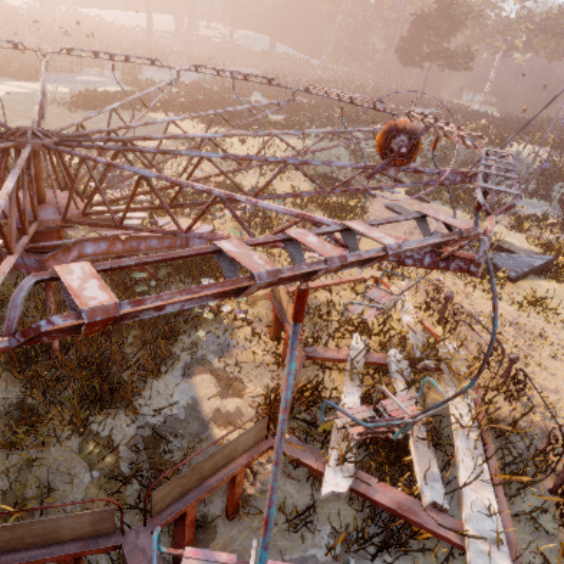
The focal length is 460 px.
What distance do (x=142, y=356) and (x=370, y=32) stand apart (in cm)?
6470

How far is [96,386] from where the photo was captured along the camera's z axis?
19.5 ft

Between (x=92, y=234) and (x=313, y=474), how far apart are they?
170 inches

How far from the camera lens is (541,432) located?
6966 millimetres

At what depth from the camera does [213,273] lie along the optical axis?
9874 millimetres

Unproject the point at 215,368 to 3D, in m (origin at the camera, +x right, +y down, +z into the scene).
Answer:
(-1.06, 1.37, 7.26)

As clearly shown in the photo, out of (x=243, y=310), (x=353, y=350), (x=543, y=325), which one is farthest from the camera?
(x=543, y=325)

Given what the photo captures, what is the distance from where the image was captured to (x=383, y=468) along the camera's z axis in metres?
6.18

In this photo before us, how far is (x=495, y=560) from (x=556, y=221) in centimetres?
1691

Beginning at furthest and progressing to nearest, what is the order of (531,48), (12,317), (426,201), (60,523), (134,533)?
(531,48) → (426,201) → (134,533) → (60,523) → (12,317)

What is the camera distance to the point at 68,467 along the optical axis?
5423mm

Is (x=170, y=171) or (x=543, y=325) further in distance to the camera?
(x=170, y=171)

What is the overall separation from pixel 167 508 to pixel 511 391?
564 centimetres

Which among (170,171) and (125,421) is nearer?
(125,421)

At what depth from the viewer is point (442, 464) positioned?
20.7ft

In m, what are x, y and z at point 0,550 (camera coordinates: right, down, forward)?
(-2.28, 2.18, 3.65)

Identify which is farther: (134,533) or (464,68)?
(464,68)

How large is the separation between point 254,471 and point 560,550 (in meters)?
3.48

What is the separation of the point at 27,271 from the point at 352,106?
32.3 m

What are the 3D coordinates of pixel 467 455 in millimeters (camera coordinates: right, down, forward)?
(2121, 2000, 5319)

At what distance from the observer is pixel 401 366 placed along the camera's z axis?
674 cm

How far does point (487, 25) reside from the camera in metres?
55.3

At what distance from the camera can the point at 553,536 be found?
17.8ft
